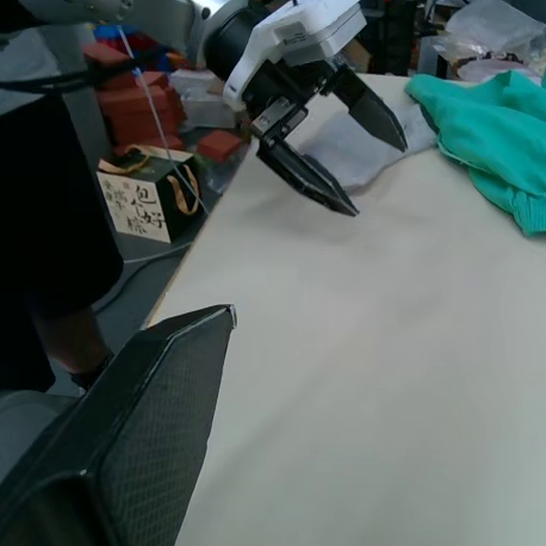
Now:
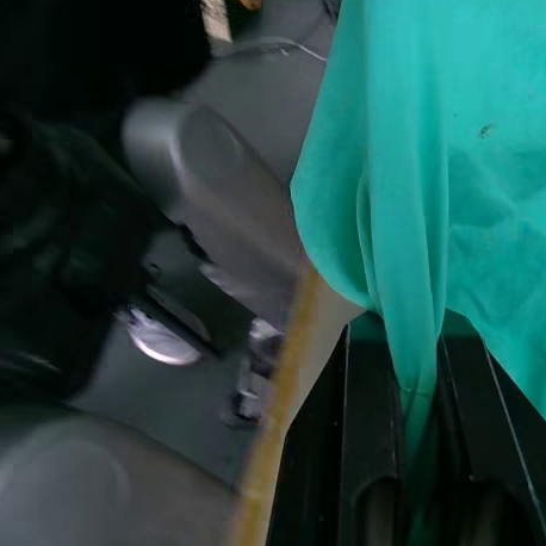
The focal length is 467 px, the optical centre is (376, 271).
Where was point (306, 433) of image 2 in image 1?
on the gripper
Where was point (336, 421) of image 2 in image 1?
on the gripper
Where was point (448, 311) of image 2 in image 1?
on the gripper
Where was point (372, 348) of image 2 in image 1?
on the gripper
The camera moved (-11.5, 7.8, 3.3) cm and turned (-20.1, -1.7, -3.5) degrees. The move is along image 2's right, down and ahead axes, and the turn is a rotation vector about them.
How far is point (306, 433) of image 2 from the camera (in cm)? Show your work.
In image 1: it moves with the camera, so can't triangulate
Depth ≈ 6.4 cm
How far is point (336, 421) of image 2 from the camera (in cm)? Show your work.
In image 1: it moves with the camera, so can't triangulate
Depth ≈ 6.5 cm
